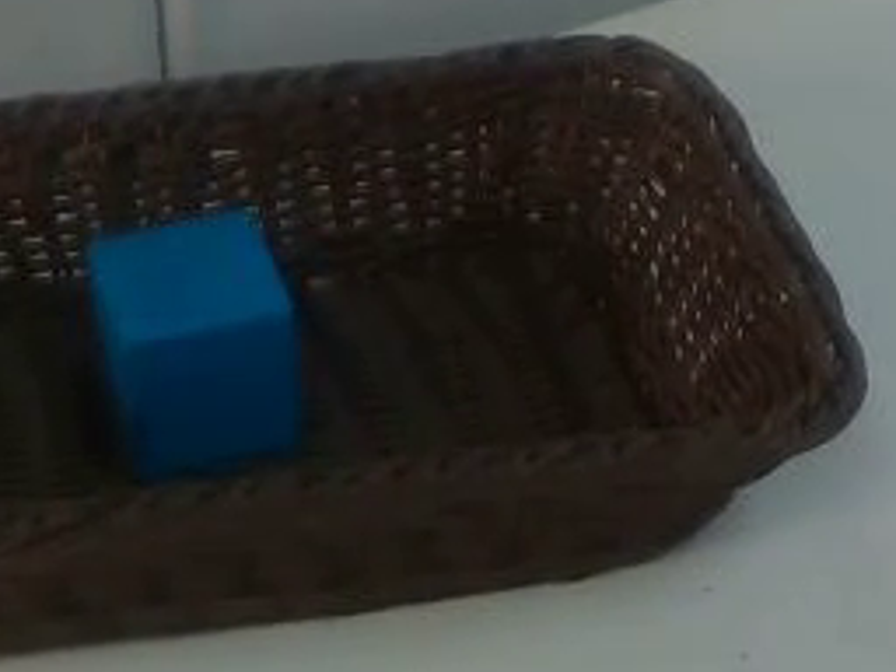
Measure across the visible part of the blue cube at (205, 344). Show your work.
Physical span ≈ 5.2 cm
Edges: (108, 362), (294, 329)
Span in the image = √((294 - 108)² + (362 - 329)²) = 189 px
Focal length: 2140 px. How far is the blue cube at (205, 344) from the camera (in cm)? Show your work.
Distance = focal length × physical span / span in the image = 2140 × 5.2 / 189 = 58.9 cm
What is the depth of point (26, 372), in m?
0.658
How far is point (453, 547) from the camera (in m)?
0.579
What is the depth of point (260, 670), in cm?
59.1
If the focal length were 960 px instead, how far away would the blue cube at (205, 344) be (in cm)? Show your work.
Distance = focal length × physical span / span in the image = 960 × 5.2 / 189 = 26.4 cm
